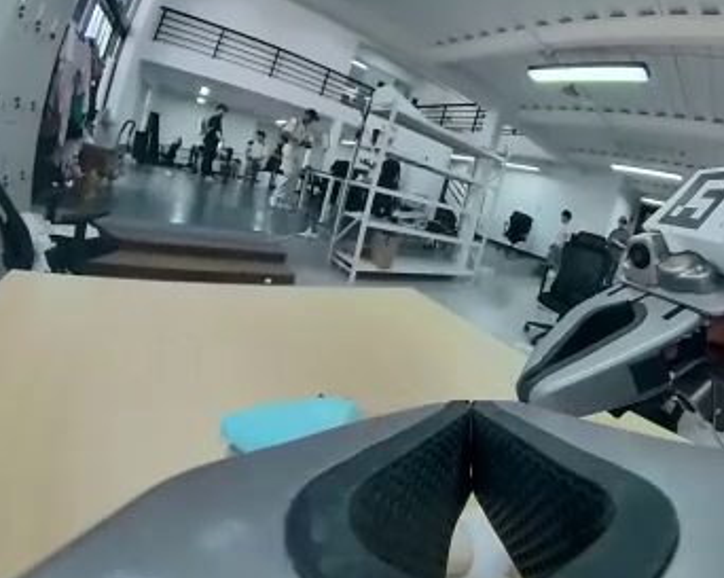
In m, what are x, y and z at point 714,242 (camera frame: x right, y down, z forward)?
(0.168, -0.018, 0.093)

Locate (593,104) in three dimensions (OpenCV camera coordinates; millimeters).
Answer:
(2833, -2368, 2920)

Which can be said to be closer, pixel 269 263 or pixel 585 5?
pixel 585 5

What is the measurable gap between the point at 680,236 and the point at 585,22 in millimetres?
2972

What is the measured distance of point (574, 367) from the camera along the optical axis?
141 millimetres

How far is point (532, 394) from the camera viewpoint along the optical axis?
14.9cm

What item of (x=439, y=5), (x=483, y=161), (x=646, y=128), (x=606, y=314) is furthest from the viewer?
(x=483, y=161)

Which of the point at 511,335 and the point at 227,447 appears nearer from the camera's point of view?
the point at 227,447

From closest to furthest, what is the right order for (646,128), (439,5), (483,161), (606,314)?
1. (606,314)
2. (439,5)
3. (646,128)
4. (483,161)

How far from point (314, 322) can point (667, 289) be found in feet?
2.002

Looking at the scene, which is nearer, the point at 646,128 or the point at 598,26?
the point at 598,26

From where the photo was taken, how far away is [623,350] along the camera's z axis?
12.4 cm

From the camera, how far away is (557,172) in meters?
4.651

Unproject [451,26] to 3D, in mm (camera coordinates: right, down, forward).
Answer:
(749, -2688, 2551)

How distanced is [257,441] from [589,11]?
3.083 meters

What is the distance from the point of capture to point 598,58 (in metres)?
1.973

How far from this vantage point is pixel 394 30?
9.562ft

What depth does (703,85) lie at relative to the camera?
144.5 centimetres

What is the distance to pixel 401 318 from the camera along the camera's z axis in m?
0.779

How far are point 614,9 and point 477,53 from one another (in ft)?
5.002

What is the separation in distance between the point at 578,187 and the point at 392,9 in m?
4.128

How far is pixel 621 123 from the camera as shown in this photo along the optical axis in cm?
282.0

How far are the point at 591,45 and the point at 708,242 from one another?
3.005 meters
